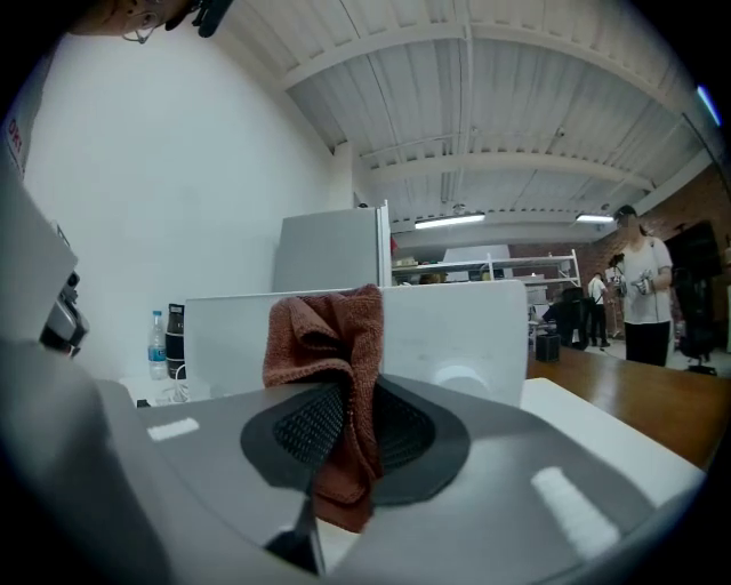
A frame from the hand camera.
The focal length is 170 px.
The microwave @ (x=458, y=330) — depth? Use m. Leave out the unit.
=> 0.095
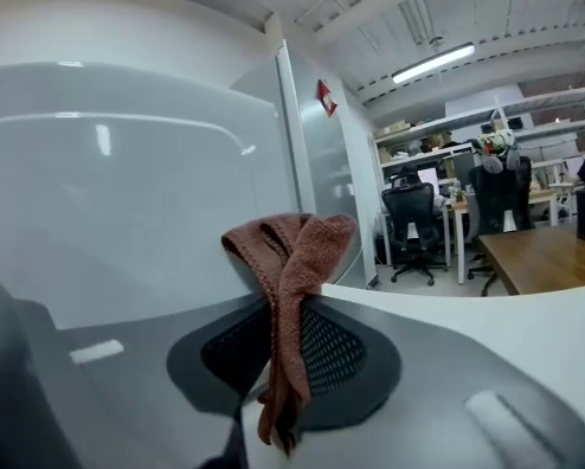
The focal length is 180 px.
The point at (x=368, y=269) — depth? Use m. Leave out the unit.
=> 1.949
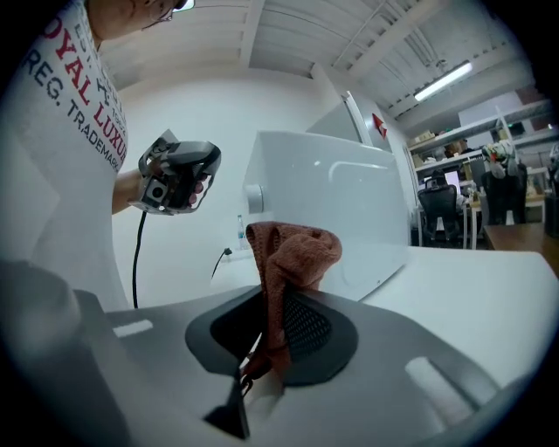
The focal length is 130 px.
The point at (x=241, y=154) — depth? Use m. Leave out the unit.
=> 0.974
